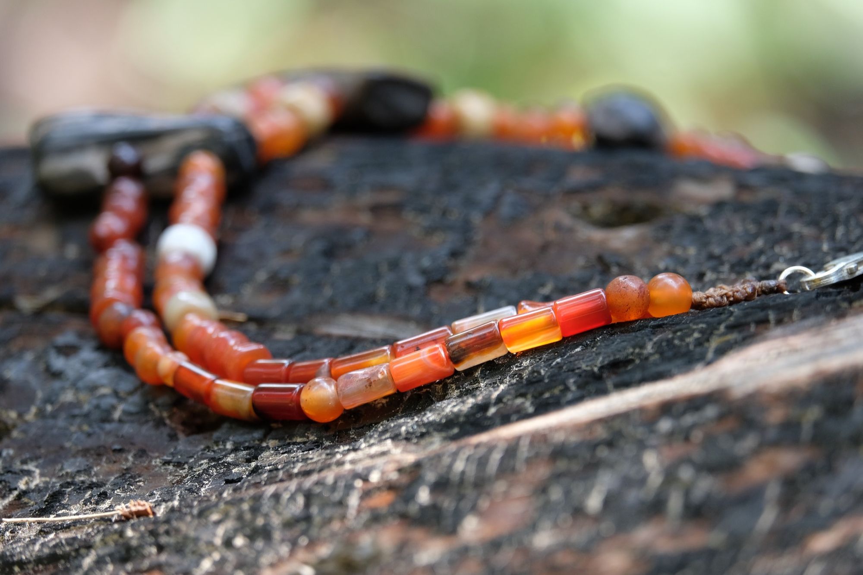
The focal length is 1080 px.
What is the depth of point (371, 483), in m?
0.12
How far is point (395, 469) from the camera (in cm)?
11.7
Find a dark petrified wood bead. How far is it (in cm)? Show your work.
Pixel: (149, 135)
Edges: (32, 150), (253, 142)
Size in the image = sqrt((253 - 32)^2 + (150 - 142)^2) = 221 px
Actual size: about 4.1 cm
Depth = focal length * actual size / size in the image = 1080 * 4.1 / 221 = 20.0 cm
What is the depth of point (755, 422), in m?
0.10
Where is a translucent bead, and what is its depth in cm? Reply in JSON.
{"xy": [530, 330], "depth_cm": 13.5}
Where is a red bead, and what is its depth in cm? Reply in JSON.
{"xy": [581, 312], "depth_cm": 13.5}
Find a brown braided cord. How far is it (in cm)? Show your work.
Pixel: (736, 293)
Edges: (692, 301), (785, 283)
Size in the image = sqrt((785 - 692)^2 + (301 - 283)^2) = 95 px
Actual size: about 1.2 cm
Depth = focal length * actual size / size in the image = 1080 * 1.2 / 95 = 13.6 cm
